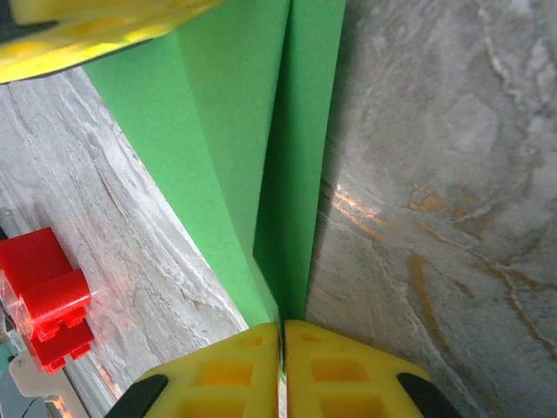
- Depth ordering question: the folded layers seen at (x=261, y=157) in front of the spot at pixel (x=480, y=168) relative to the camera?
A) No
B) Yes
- A
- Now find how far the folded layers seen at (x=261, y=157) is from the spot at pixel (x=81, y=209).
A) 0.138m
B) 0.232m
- A
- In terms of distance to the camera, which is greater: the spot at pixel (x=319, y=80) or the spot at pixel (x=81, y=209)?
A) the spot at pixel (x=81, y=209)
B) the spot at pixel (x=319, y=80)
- A
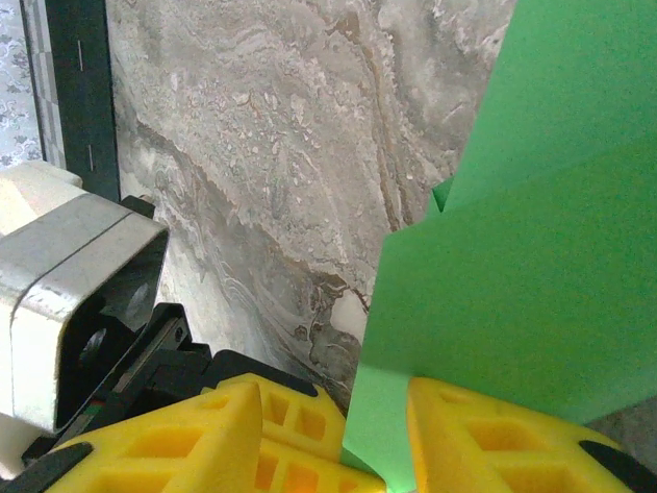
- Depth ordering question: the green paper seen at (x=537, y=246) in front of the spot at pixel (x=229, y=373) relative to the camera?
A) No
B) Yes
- B
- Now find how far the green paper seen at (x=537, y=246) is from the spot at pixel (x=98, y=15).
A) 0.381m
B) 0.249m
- A
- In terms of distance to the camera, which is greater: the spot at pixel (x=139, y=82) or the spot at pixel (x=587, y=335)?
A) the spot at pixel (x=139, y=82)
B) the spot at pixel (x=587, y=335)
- A
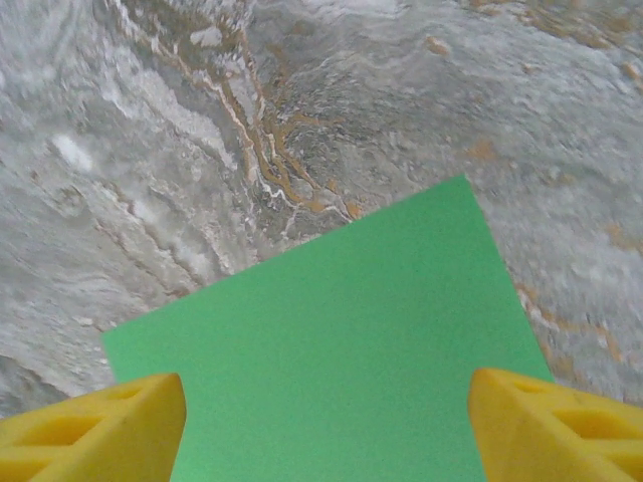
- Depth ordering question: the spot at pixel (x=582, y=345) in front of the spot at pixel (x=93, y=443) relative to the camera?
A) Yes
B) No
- B
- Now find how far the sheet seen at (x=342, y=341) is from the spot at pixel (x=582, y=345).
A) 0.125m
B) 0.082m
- B
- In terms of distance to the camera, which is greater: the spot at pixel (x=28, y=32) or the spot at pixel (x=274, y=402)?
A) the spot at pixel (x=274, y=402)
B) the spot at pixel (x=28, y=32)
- B
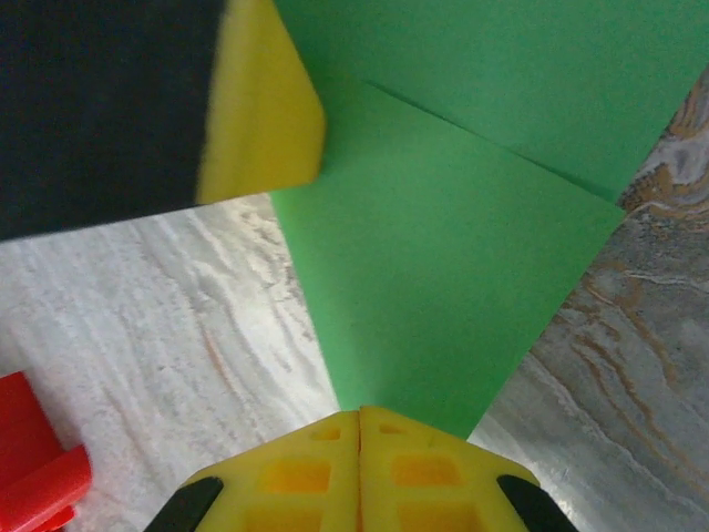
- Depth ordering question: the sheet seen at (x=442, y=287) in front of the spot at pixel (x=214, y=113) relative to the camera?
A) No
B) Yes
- A
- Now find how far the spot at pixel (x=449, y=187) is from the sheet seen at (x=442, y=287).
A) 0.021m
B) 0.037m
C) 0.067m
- A
